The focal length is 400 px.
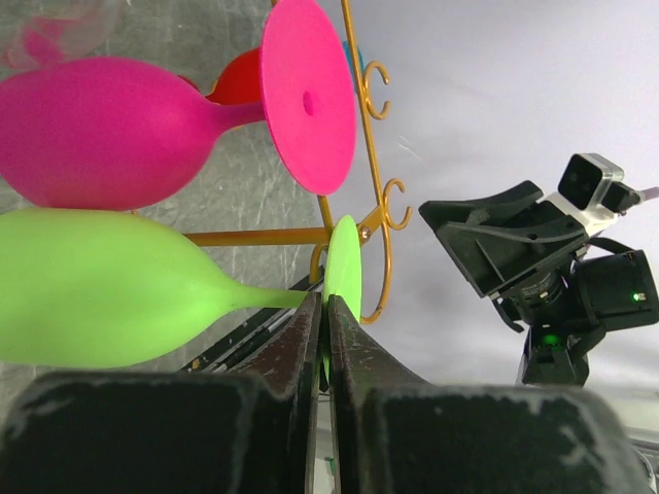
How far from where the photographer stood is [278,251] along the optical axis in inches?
28.67

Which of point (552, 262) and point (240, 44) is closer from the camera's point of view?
point (552, 262)

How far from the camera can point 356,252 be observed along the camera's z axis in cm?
18.9

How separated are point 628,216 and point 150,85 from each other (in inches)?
29.57

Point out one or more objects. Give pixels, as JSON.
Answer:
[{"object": "bowl", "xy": [103, 288]}]

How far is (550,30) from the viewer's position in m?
0.609

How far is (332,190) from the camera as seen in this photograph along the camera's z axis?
6.72 inches

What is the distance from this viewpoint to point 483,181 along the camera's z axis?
2.369ft

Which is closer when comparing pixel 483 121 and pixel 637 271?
pixel 637 271

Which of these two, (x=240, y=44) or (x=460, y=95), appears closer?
(x=240, y=44)

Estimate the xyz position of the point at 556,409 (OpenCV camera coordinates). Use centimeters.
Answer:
(2.1, 1.5, 3.7)

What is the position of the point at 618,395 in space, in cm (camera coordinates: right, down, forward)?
(57.3, 28.9, 78.7)

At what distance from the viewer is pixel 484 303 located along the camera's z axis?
799mm

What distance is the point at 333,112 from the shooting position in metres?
0.176

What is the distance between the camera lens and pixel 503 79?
0.657m

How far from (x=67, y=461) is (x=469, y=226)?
12.70 inches

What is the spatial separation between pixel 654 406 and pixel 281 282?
29.77 inches

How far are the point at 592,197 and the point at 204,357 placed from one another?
20.16 inches
